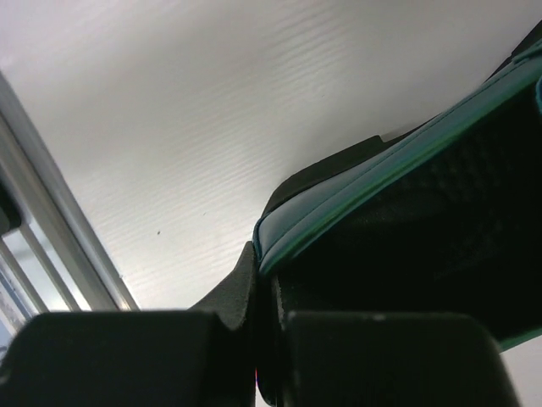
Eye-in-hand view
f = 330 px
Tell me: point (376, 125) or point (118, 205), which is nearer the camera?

point (376, 125)

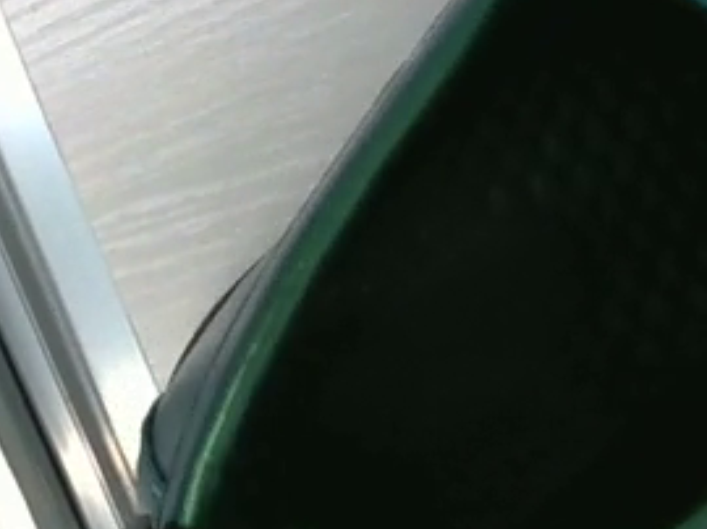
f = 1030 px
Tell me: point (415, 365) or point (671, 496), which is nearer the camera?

point (671, 496)

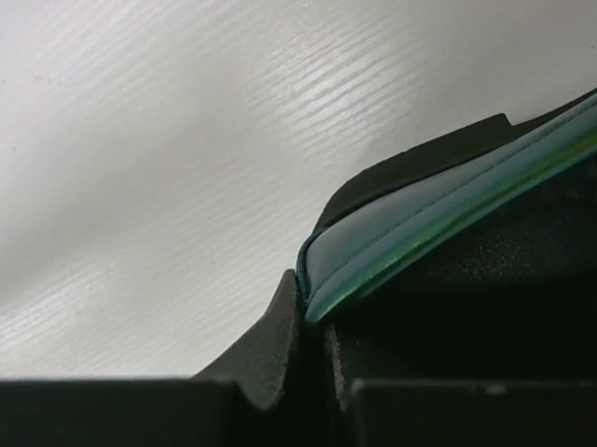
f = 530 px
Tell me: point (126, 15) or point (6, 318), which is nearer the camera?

point (126, 15)

